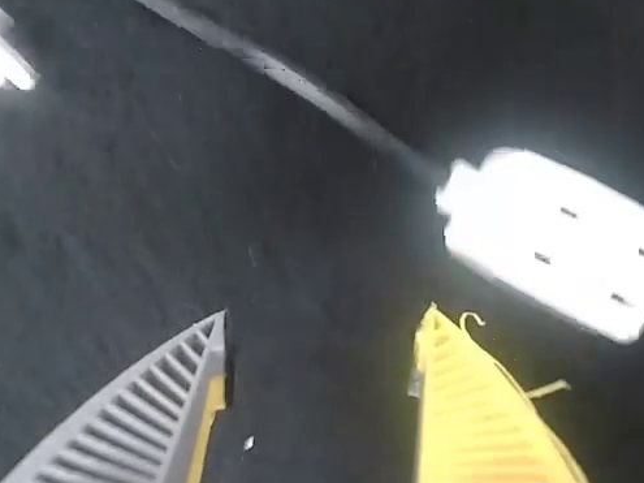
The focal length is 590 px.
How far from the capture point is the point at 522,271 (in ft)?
0.510

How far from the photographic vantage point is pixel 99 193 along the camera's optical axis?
154mm

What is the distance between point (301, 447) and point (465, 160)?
91 mm

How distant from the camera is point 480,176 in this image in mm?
155

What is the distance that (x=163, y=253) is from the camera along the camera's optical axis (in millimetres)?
158

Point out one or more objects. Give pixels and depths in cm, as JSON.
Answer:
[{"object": "socket block", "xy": [561, 242], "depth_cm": 15.3}]

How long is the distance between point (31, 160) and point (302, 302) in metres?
0.081

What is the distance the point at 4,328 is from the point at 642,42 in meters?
0.184

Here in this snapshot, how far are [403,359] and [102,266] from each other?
87 mm

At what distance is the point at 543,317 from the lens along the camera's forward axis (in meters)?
0.166

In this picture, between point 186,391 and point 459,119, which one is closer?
point 186,391

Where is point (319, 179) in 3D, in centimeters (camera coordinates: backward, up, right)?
(-15.7, 1.7, -0.1)

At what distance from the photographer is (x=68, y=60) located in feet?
0.491

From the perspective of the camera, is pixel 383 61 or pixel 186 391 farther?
pixel 383 61

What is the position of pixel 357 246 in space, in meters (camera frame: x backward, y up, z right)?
(-0.161, -0.001, 0.009)

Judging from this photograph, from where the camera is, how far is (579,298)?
0.155 m

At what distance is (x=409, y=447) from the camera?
0.555 feet

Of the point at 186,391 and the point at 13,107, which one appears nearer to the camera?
the point at 186,391
